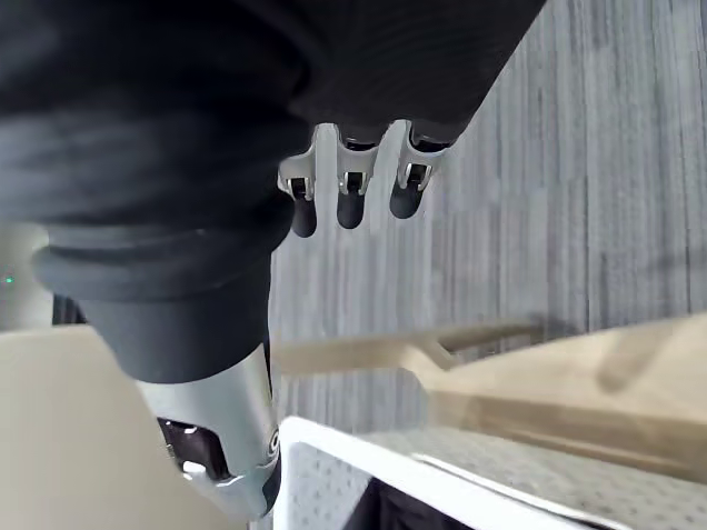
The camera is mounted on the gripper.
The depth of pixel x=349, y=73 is 6.2 centimeters.
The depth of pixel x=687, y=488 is 11.0 centimeters.
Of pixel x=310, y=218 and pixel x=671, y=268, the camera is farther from pixel x=671, y=268.
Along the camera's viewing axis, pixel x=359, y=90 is 6.8 centimeters out.
